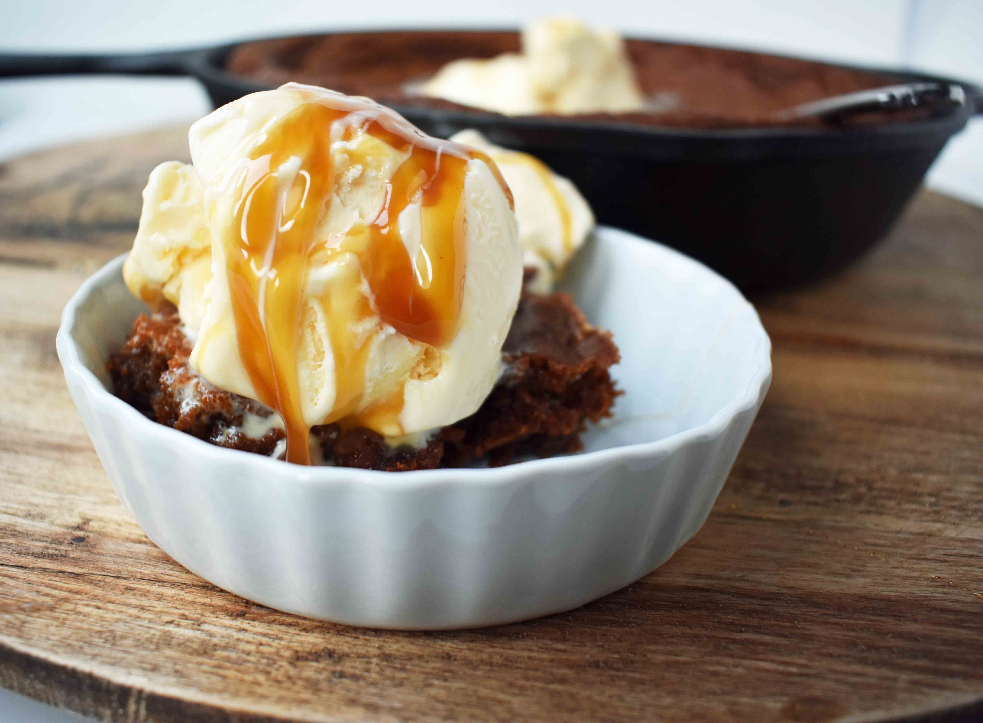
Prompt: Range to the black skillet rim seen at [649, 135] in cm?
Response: Approximately 31.7 centimeters

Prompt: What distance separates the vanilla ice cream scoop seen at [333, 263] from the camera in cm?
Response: Approximately 21.7 centimeters

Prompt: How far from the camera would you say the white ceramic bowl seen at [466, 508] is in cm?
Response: Approximately 19.9 centimeters

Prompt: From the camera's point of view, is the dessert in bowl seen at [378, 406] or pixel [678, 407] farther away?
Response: Pixel [678, 407]

